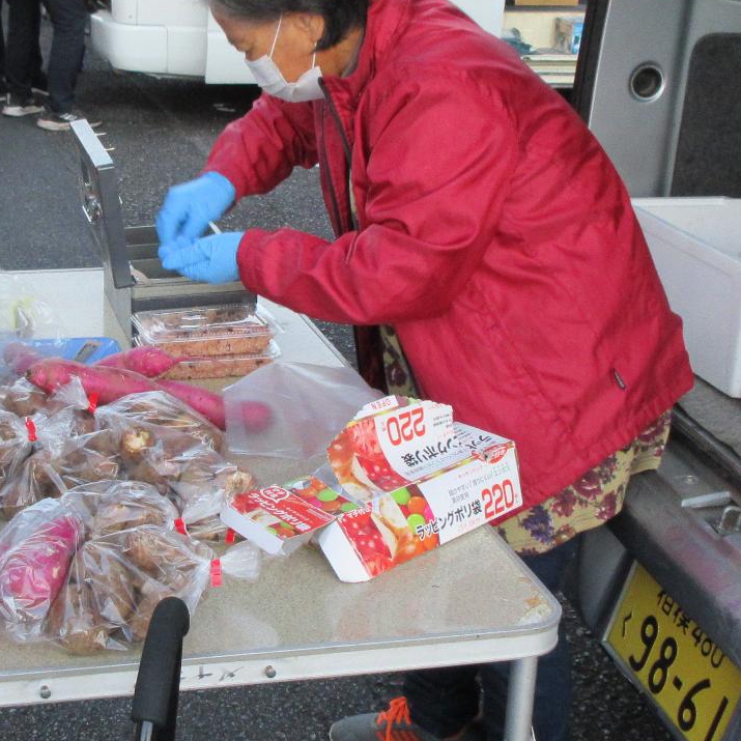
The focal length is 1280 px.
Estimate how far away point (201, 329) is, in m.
2.307
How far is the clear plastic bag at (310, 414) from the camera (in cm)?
213.5
